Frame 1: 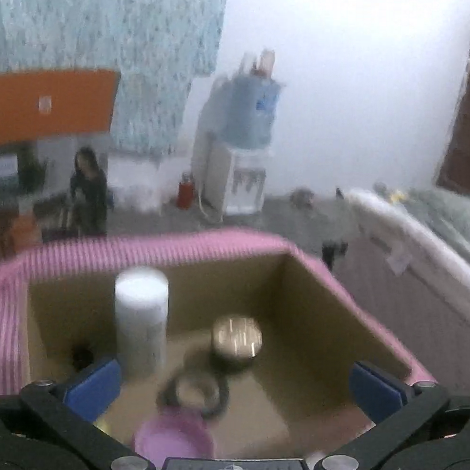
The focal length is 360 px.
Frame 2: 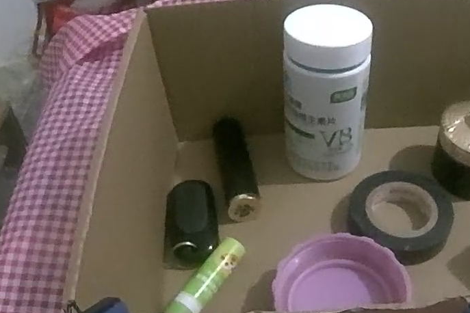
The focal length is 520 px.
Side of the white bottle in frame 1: left.
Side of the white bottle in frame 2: right.
